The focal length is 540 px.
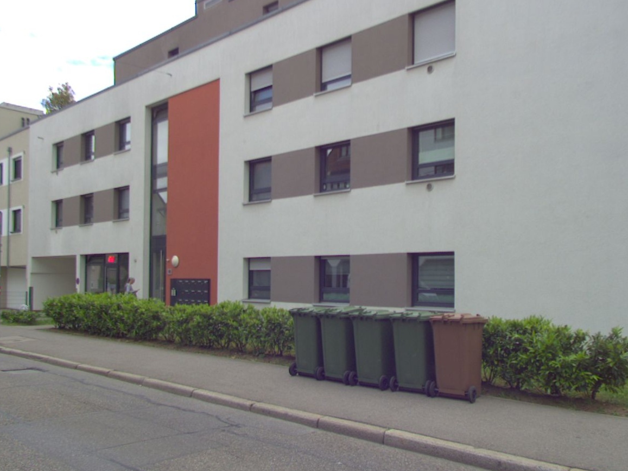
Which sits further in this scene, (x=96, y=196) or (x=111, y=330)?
(x=96, y=196)

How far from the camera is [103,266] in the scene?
23.6 meters

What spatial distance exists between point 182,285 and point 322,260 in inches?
246

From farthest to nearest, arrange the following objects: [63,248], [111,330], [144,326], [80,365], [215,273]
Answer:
[63,248], [215,273], [111,330], [144,326], [80,365]

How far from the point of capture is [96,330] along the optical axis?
1461 centimetres

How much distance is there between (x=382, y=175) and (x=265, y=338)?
5.73 meters

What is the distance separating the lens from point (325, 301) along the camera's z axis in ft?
50.6

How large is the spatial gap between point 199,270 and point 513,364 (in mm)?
13703

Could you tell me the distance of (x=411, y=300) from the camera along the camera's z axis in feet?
43.5

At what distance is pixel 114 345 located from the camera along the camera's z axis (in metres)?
13.2

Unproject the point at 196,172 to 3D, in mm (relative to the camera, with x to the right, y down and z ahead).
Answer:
(-4146, -2134, 19231)

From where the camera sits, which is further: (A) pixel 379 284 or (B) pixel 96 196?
(B) pixel 96 196

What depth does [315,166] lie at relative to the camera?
1550cm

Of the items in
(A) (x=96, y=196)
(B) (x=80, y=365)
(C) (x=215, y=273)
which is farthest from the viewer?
(A) (x=96, y=196)

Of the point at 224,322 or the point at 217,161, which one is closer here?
the point at 224,322

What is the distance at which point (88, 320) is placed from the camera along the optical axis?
47.4 ft

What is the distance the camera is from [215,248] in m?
18.3

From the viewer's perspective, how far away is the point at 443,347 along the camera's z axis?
21.9 feet

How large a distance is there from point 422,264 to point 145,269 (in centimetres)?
1219

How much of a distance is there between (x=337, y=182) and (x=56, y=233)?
17.3 m

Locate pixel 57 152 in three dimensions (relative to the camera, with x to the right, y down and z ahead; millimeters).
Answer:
(-12821, -4040, 27413)

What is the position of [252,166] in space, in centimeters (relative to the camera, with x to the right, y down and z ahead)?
(-199, -213, 1760)

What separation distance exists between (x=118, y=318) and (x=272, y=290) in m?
4.63
